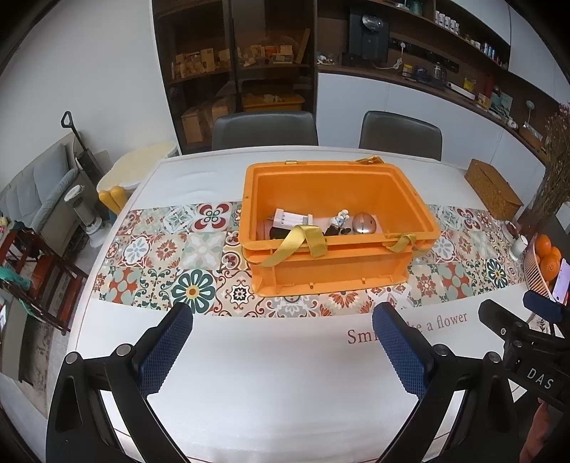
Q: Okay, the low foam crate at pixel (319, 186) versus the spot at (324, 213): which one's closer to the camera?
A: no low foam crate visible
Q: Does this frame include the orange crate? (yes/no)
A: yes
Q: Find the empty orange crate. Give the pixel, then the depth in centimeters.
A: not found
